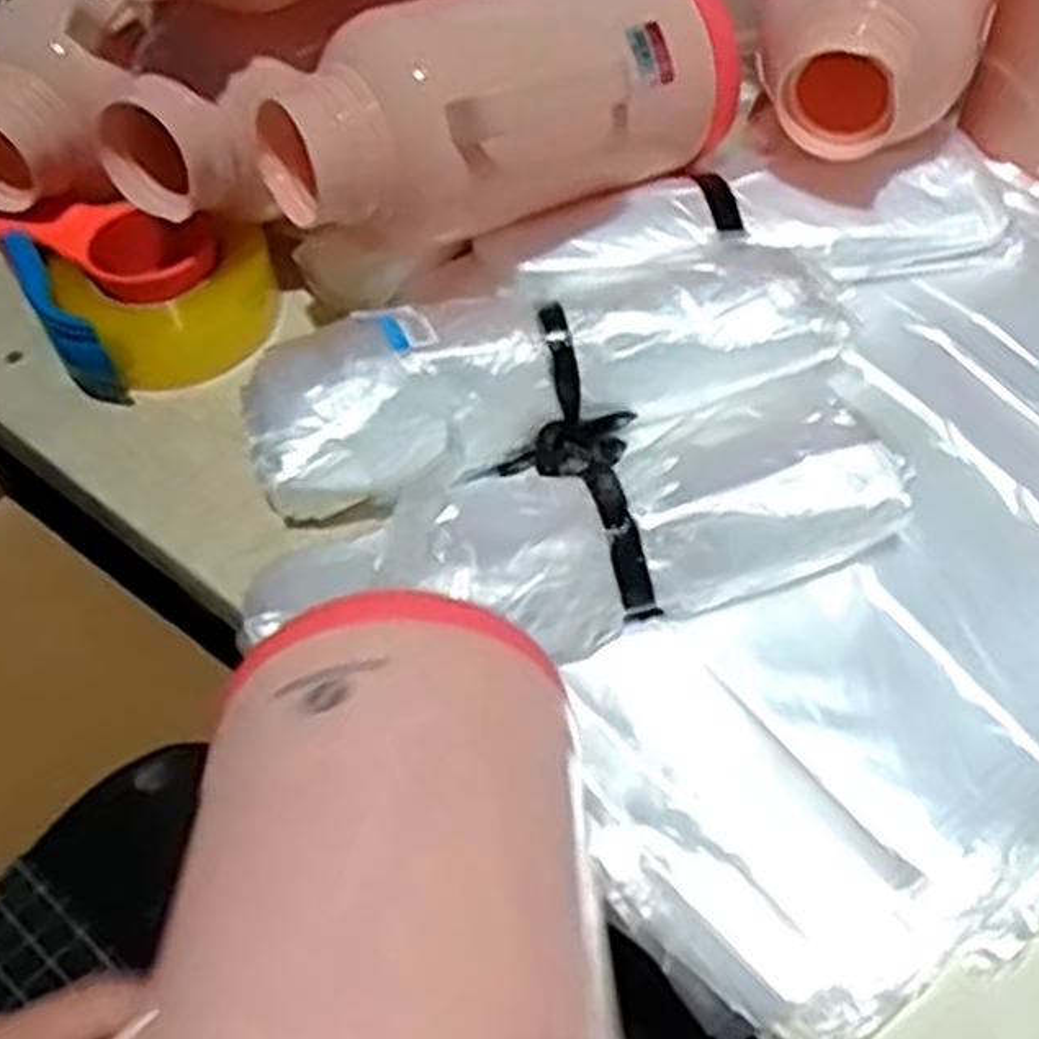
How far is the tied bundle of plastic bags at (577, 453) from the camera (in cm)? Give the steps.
Opposite edges: (245, 598), (906, 473)
True size ≈ 33.8 cm
Size in the image = sqrt((906 - 245)^2 + (598 - 473)^2) = 673 px
Focal length ≈ 1150 px
Depth = focal length * true size / size in the image = 1150 * 33.8 / 673 = 57.8 cm
